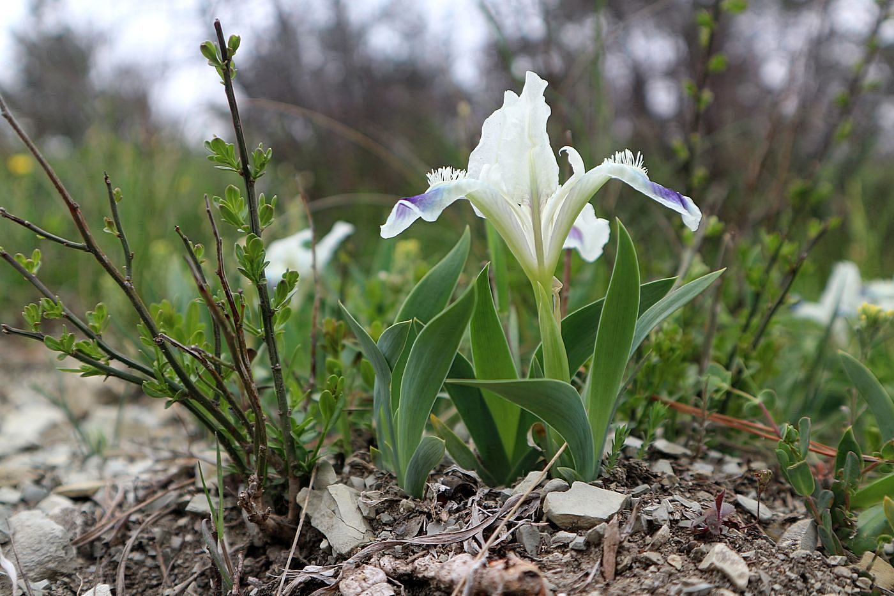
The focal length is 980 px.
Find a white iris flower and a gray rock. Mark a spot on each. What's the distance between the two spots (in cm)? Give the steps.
White iris flower: at (532, 187), depth ~ 21.7 cm
Gray rock: at (583, 506), depth ~ 21.7 cm
Offset in the image plane ~ 7.1 cm
Depth offset = 21.7 - 21.7 = 0.0 cm
Straight-line distance = sqrt(offset in the image plane**2 + depth offset**2) = sqrt(7.1**2 + 0.0**2) = 7.1 cm
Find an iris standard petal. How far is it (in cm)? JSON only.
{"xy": [518, 147], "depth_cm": 21.5}
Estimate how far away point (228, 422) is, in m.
0.238
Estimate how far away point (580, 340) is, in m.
0.243
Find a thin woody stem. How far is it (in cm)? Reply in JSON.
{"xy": [261, 288], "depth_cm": 21.5}
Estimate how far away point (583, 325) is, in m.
0.241
